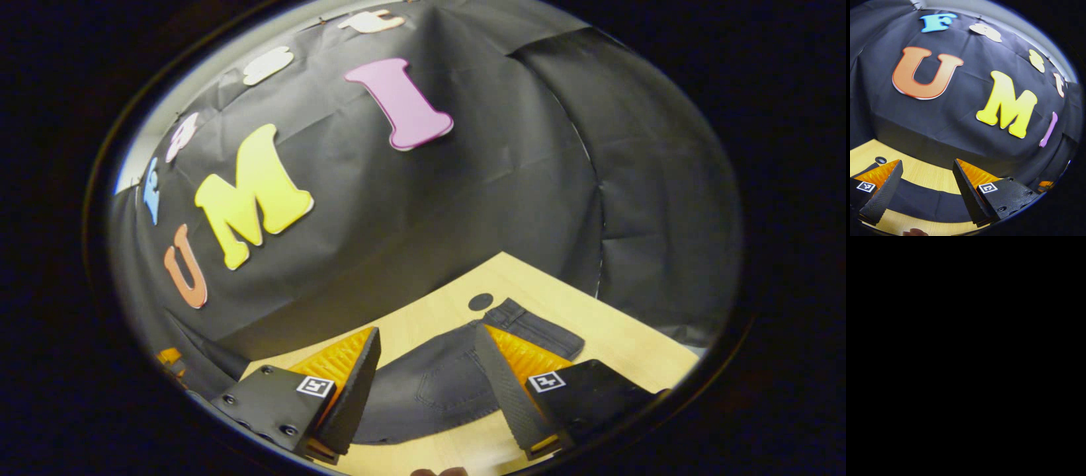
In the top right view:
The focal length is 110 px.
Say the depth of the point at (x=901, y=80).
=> 369 millimeters
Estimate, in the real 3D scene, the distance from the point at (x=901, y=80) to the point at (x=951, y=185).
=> 597 millimeters
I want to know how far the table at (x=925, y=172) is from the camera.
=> 398 millimeters
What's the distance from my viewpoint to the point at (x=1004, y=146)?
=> 537 millimeters
